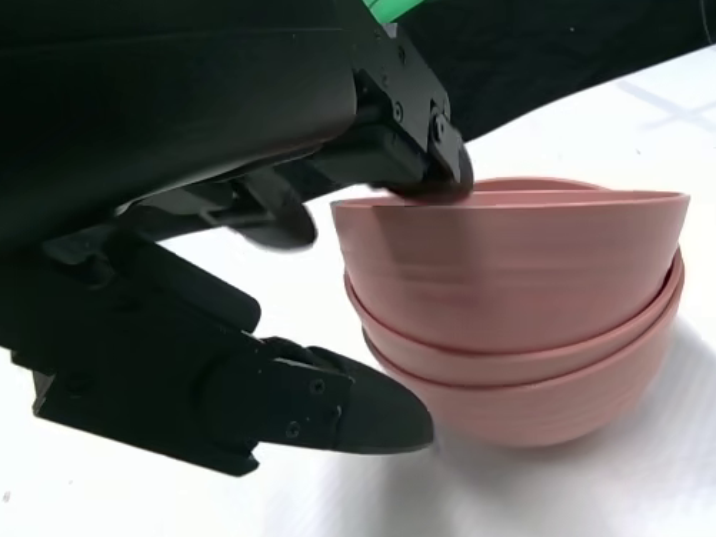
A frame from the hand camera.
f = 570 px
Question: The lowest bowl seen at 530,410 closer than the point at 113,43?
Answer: no

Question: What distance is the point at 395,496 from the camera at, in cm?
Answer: It's about 22 cm away.

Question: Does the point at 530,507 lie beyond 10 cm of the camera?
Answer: yes

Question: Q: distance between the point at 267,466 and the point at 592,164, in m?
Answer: About 0.29 m, straight-line.

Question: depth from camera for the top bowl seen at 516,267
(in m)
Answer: I'd estimate 0.15 m.

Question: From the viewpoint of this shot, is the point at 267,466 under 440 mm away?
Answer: yes

